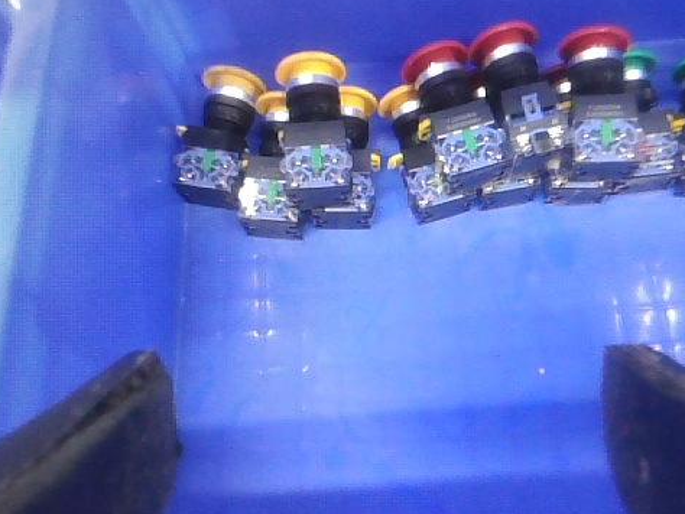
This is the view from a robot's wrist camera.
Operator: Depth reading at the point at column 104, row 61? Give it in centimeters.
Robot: Approximately 32.5cm.
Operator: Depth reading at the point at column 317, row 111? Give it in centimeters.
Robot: Approximately 37.0cm.
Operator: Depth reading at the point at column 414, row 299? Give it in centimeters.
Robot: Approximately 39.2cm.
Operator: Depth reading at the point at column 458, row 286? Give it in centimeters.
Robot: Approximately 39.2cm.
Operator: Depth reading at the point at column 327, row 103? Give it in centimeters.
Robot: Approximately 37.1cm.
